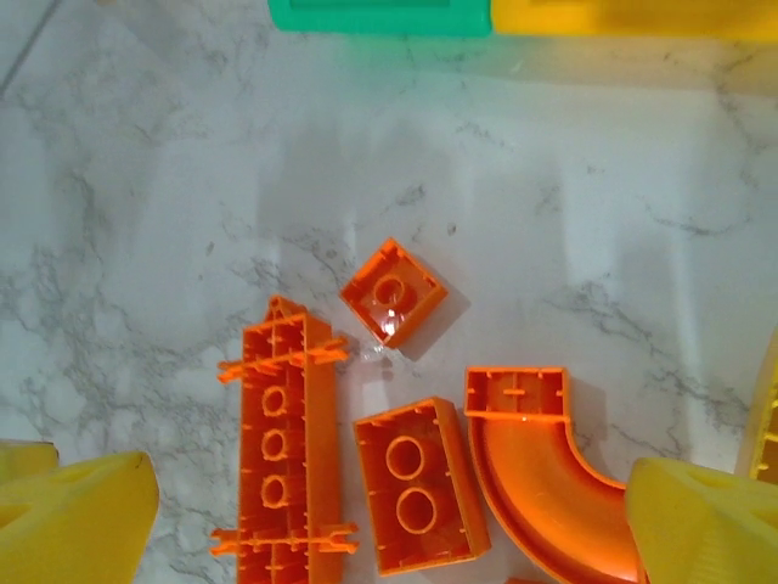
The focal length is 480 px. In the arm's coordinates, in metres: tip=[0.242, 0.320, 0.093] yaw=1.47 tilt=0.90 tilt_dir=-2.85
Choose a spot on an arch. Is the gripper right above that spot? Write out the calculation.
Arch: pixel (541, 467)
Where the gripper would land: (484, 482)
Gap right in the image ~ 0.018 m
Gap up in the image ~ 0.004 m
Image right, in the arm's axes = (cos(yaw), sin(yaw)) = (cos(1.47), sin(1.47)) = (0.101, 0.995)
Image up, in the arm's axes = (-sin(yaw), cos(yaw)) = (-0.995, 0.101)
Move = gap right * image right + gap up * image up = 0.018 * (0.101, 0.995) + 0.004 * (-0.995, 0.101) = (-0.002, 0.018) m
Target = tip + move = (0.242, 0.320) + (-0.002, 0.018) = (0.240, 0.338) m
Distance to move = sqrt((-0.002)**2 + 0.018**2) = 0.018 m
Lined up (within 0.02 m)? 0.018 < 0.02, so yes
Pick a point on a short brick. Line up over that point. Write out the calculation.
Short brick: pixel (419, 488)
Where the gripper would land: (484, 482)
Gap right in the image ~ -0.018 m
Gap up in the image ~ -0.002 m
Image right, in the arm's axes = (cos(yaw), sin(yaw)) = (cos(1.47), sin(1.47)) = (0.101, 0.995)
Image up, in the arm's axes = (-sin(yaw), cos(yaw)) = (-0.995, 0.101)
Move = gap right * image right + gap up * image up = -0.018 * (0.101, 0.995) + (-0.002) * (-0.995, 0.101) = (0.000, -0.018) m
Target = tip + move = (0.242, 0.320) + (0.000, -0.018) = (0.242, 0.302) m
Distance to move = sqrt(0.000**2 + (-0.018)**2) = 0.018 m
Lined up before the move (within 0.02 m)? 0.018 < 0.02, so yes
